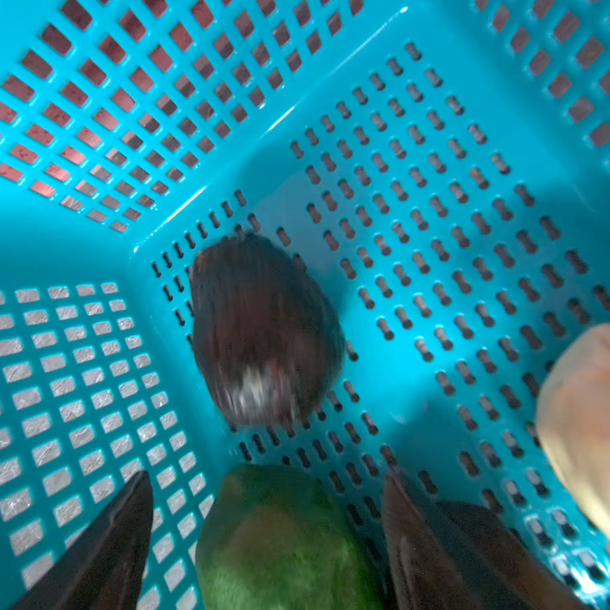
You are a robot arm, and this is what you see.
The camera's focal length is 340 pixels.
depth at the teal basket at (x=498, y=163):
141mm.
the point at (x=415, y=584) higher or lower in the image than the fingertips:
Lower.
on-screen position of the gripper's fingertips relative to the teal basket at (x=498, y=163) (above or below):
Below.
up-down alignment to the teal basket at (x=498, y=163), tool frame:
70mm up.
